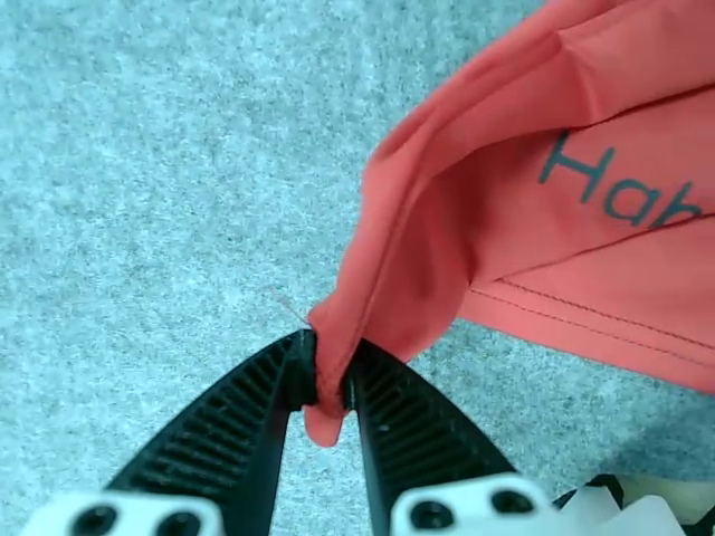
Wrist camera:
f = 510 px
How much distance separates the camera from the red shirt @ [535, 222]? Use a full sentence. From the lens, the red shirt @ [535, 222] is about 5.9 in away.
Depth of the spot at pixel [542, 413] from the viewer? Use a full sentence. The estimated depth of the spot at pixel [542, 413] from the camera is 7.1 in.
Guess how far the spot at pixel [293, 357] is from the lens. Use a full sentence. From the look of it, the spot at pixel [293, 357] is 4.7 in from the camera.
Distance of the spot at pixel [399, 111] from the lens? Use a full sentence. The spot at pixel [399, 111] is at a depth of 6.4 in.
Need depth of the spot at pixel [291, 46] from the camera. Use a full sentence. The z-distance from the camera to the spot at pixel [291, 46] is 6.5 in.
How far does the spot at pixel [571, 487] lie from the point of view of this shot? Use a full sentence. The camera's distance to the spot at pixel [571, 487] comes out to 7.3 in.
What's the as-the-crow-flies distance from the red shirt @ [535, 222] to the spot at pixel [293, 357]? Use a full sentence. The red shirt @ [535, 222] and the spot at pixel [293, 357] sit about 3.2 in from each other.
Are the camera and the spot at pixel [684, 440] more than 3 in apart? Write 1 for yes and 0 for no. 1
